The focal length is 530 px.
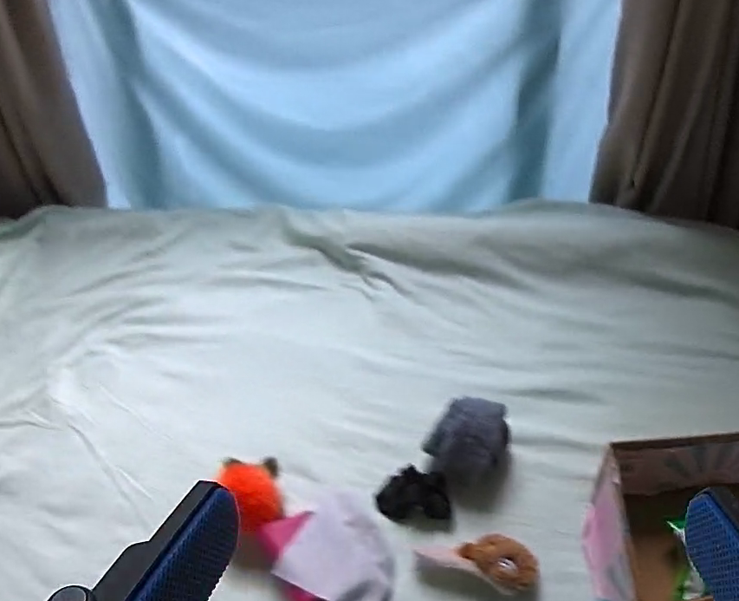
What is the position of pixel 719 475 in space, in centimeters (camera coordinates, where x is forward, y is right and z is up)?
(46.6, 37.7, -19.0)

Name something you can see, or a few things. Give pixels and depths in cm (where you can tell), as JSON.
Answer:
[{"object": "brown ring-shaped plush", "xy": [503, 558]}, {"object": "orange plush toy", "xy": [249, 487], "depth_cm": 49.7}]

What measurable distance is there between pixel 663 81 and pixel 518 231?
1.147 ft

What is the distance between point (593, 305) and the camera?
0.729 m

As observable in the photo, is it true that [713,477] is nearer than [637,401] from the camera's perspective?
Yes

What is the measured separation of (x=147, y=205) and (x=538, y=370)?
1.101 m

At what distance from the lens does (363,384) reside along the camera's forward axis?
0.670 metres

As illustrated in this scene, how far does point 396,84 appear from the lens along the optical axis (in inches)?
40.80

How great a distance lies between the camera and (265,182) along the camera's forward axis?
4.025 ft

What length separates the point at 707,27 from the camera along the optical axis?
624 millimetres

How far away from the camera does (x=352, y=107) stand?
1.084 meters

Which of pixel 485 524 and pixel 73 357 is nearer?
pixel 485 524

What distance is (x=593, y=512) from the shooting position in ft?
1.552

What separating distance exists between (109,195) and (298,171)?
0.566 metres

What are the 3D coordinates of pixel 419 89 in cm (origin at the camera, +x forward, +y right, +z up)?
(103.8, 9.1, 43.5)

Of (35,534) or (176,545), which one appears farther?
(35,534)

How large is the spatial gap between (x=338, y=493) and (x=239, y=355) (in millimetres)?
261

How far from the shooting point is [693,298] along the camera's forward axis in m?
0.715
